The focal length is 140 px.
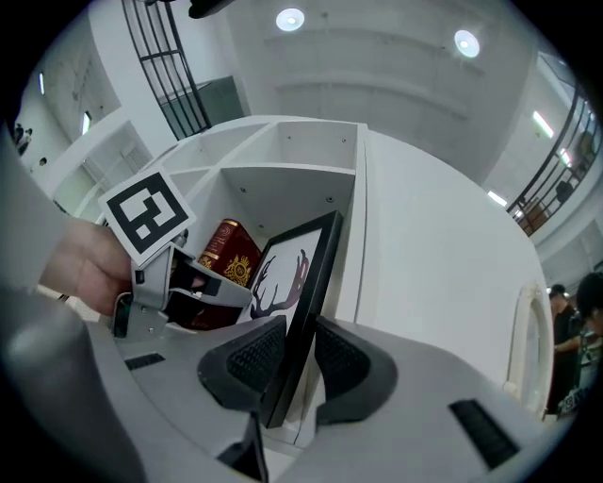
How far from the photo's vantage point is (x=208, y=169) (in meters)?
0.258

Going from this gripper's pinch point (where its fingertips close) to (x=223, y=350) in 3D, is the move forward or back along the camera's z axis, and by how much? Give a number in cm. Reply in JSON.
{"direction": "back", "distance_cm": 5.6}

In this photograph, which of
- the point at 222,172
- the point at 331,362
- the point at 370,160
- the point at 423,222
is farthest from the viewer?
the point at 423,222

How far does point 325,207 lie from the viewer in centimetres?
26.0

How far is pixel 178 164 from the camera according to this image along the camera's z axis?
0.441m

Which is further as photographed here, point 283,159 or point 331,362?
point 283,159

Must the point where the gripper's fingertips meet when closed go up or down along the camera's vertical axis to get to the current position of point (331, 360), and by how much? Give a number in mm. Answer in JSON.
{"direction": "down", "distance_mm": 25}

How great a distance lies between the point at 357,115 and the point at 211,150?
7.230 feet

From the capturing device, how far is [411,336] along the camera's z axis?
247 millimetres

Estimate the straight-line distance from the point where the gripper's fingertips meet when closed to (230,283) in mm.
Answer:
91

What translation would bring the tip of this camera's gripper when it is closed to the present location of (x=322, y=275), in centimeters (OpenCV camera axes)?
(2.6, -2.5, 1.3)

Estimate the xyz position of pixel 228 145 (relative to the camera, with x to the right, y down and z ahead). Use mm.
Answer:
(-304, -413, 496)

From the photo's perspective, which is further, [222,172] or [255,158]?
[255,158]

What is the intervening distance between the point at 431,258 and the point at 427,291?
0.349 feet

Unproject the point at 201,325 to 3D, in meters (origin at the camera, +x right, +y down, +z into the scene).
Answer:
(-0.177, 0.148, 0.203)

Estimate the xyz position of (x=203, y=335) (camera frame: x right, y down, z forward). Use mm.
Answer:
(-53, 50, 61)

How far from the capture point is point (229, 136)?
461 mm

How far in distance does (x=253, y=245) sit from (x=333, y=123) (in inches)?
16.70

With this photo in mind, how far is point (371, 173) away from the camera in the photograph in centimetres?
18.9

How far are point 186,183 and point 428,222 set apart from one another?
785 mm

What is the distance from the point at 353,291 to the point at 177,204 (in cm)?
16.5

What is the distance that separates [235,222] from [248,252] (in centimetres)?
8.4

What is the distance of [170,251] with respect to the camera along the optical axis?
9.1cm

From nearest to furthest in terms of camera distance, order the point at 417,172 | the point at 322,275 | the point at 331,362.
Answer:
1. the point at 331,362
2. the point at 322,275
3. the point at 417,172

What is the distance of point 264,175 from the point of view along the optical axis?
237mm

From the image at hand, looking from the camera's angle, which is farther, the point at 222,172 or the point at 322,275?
the point at 222,172

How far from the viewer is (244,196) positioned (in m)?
0.301
